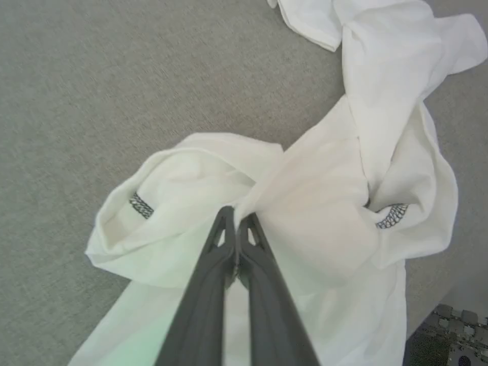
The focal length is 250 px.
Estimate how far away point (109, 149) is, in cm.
16.5
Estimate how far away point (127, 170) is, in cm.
16.3
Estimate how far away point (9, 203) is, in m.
0.15
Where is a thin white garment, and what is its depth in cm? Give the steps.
Pixel: (383, 222)
Endpoints: (144, 163), (452, 223)
Size in pixels = sqrt((452 - 144)**2 + (223 - 163)**2) = 314 px
True size ~ 18.4 cm
Depth = focal length * true size / size in pixels = 250 * 18.4 / 314 = 14.6 cm
